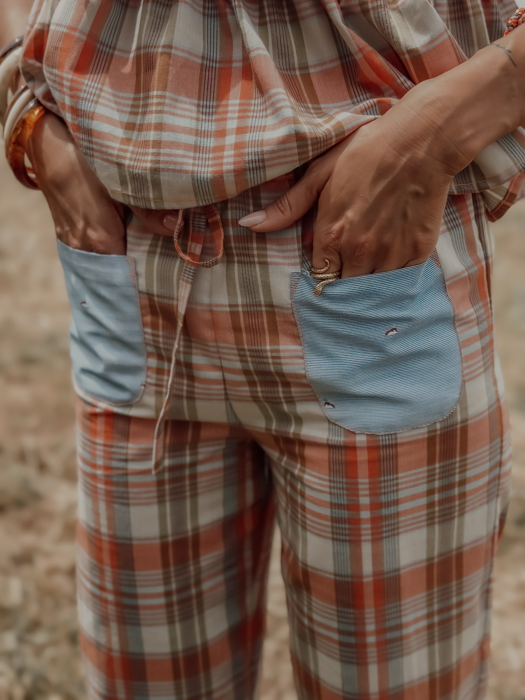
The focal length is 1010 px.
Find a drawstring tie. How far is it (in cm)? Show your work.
Pixel: (183, 301)
Endpoints: (154, 473), (206, 206)
Size in pixels = sqrt((206 - 154)^2 + (473 - 206)^2) = 272 px
Real size ≈ 21.9 cm
Depth = focal length * real size / size in pixels = 1010 * 21.9 / 272 = 81.3 cm
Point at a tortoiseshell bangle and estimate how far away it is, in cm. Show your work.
Pixel: (22, 143)
Endpoints: (18, 180), (31, 100)
Size in pixels = sqrt((31 - 18)^2 + (180 - 100)^2) = 81 px
Real size ≈ 7.3 cm
Depth = focal length * real size / size in pixels = 1010 * 7.3 / 81 = 91.0 cm
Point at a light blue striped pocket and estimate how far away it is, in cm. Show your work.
Pixel: (381, 347)
Endpoints: (305, 273), (445, 414)
Size in pixels = sqrt((445 - 305)^2 + (414 - 273)^2) = 199 px
Real size ≈ 15.7 cm
Depth = focal length * real size / size in pixels = 1010 * 15.7 / 199 = 79.7 cm
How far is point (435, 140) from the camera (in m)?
0.74
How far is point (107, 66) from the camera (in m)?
0.81
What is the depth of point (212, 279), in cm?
81.4
